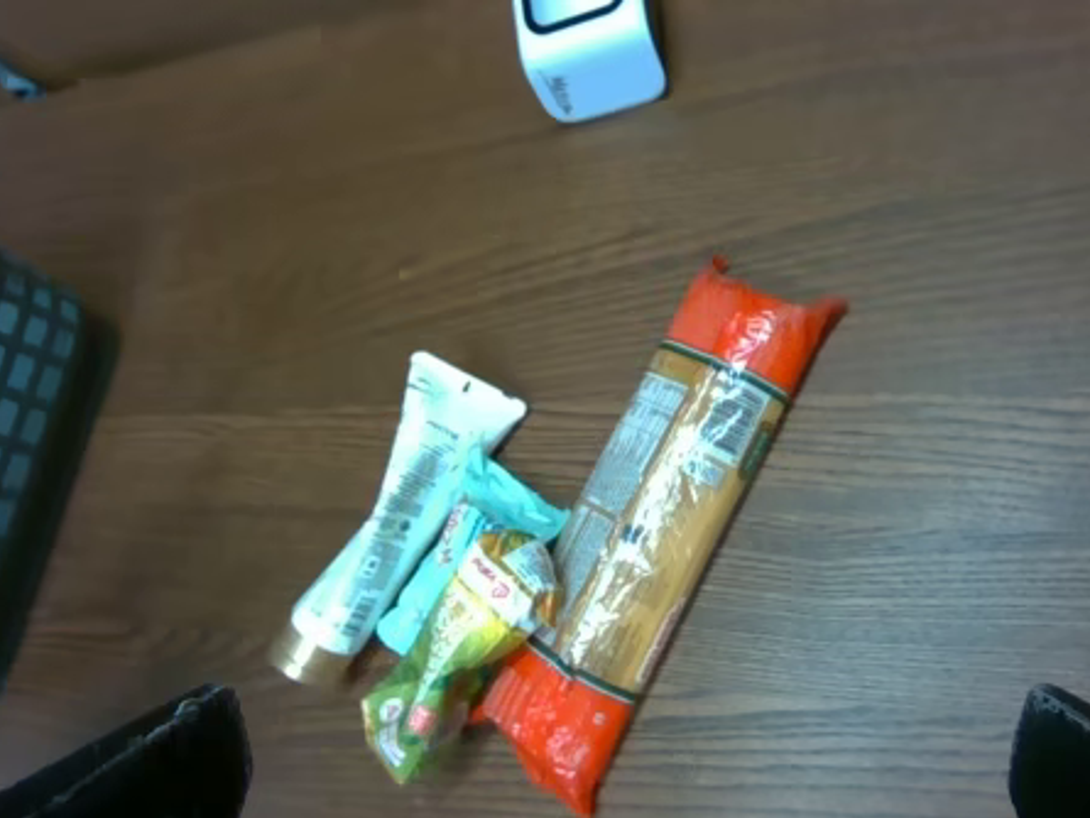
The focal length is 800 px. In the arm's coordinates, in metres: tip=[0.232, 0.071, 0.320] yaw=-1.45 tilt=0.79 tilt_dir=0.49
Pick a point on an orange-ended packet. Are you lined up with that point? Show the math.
Orange-ended packet: at (679, 461)
Where the gripper would land, going straight down: (859, 693)
Offset right in the image ≈ -0.081 m
Offset up in the image ≈ 0.118 m
Image right, in the arm's axes = (cos(yaw), sin(yaw)) = (cos(-1.45), sin(-1.45)) = (0.121, -0.993)
Image up, in the arm's axes = (-sin(yaw), cos(yaw)) = (0.993, 0.121)
Move = offset right × image right + offset up × image up = -0.081 × (0.121, -0.993) + 0.118 × (0.993, 0.121) = (0.107, 0.095) m
Goal = tip + move = (0.232, 0.071) + (0.107, 0.095) = (0.339, 0.166) m
Distance to move = √(0.107² + 0.095²) = 0.143 m
Lined up (within 0.02 m)? 0.143 ≥ 0.02, so no
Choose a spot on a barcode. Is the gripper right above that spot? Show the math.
Barcode: at (728, 427)
Where the gripper would land, going straight down: (859, 693)
Offset right in the image ≈ -0.055 m
Offset up in the image ≈ 0.136 m
Image right, in the arm's axes = (cos(yaw), sin(yaw)) = (cos(-1.45), sin(-1.45)) = (0.121, -0.993)
Image up, in the arm's axes = (-sin(yaw), cos(yaw)) = (0.993, 0.121)
Move = offset right × image right + offset up × image up = -0.055 × (0.121, -0.993) + 0.136 × (0.993, 0.121) = (0.128, 0.071) m
Goal = tip + move = (0.232, 0.071) + (0.128, 0.071) = (0.360, 0.142) m
Distance to move = √(0.128² + 0.071²) = 0.146 m
Lined up (within 0.02 m)? 0.146 ≥ 0.02, so no
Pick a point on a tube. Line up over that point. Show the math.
Tube: at (464, 415)
Where the gripper would land, going straight down: (859, 693)
Offset right in the image ≈ -0.220 m
Offset up in the image ≈ 0.162 m
Image right, in the arm's axes = (cos(yaw), sin(yaw)) = (cos(-1.45), sin(-1.45)) = (0.121, -0.993)
Image up, in the arm's axes = (-sin(yaw), cos(yaw)) = (0.993, 0.121)
Move = offset right × image right + offset up × image up = -0.220 × (0.121, -0.993) + 0.162 × (0.993, 0.121) = (0.134, 0.238) m
Goal = tip + move = (0.232, 0.071) + (0.134, 0.238) = (0.366, 0.309) m
Distance to move = √(0.134² + 0.238²) = 0.273 m
Lined up before moving (within 0.02 m)? 0.273 ≥ 0.02, so no
